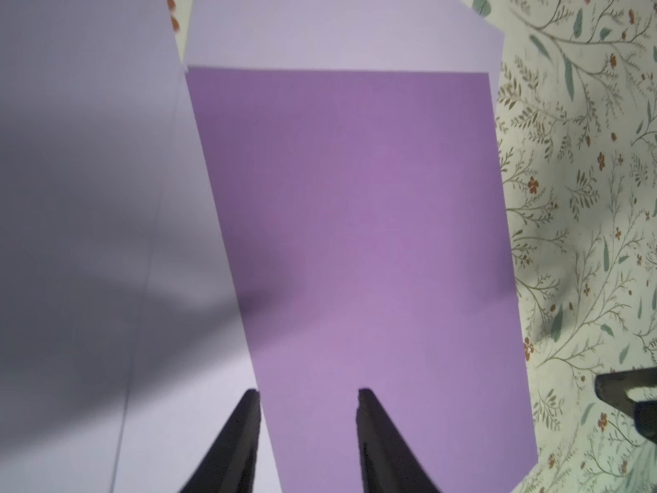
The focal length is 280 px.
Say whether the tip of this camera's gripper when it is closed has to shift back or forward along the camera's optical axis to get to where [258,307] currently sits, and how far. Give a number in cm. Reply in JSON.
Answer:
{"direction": "forward", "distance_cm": 3.5}

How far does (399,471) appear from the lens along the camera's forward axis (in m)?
0.063

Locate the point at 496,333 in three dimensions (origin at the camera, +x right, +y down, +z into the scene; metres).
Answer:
(0.126, 0.062, 0.221)

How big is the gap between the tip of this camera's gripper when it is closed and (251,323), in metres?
0.047

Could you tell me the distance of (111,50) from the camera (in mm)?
100

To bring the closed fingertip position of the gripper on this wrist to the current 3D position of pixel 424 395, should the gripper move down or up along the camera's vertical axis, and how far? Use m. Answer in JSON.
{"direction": "down", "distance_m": 0.039}

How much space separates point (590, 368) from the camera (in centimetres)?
29.5

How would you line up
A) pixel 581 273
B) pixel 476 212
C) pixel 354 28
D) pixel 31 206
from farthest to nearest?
pixel 581 273
pixel 476 212
pixel 354 28
pixel 31 206

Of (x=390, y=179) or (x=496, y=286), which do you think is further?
(x=496, y=286)

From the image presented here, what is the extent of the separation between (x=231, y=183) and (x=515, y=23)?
0.850 feet

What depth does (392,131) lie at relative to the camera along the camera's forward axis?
16.8 centimetres

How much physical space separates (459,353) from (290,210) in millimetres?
152

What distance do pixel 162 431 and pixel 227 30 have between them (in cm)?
16.7

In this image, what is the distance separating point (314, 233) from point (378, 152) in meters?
0.061

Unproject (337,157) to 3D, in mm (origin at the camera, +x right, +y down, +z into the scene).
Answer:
(4, -45, 150)

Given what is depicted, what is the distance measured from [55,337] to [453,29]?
10.62 inches

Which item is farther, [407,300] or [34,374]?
[407,300]

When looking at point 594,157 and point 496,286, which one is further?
point 594,157

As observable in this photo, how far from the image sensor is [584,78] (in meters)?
0.286

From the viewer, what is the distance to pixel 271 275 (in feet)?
0.436

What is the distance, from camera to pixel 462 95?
0.652ft

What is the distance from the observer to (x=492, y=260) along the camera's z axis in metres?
0.217

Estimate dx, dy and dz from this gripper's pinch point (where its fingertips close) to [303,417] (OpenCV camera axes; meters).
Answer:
(-0.005, 0.032, 0.047)

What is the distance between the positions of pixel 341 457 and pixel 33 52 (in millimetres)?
216

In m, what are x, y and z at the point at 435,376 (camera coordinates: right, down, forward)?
(0.069, 0.080, 0.188)

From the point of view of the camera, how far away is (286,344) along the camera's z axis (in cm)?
13.7

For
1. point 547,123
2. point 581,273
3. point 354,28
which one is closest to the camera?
point 354,28
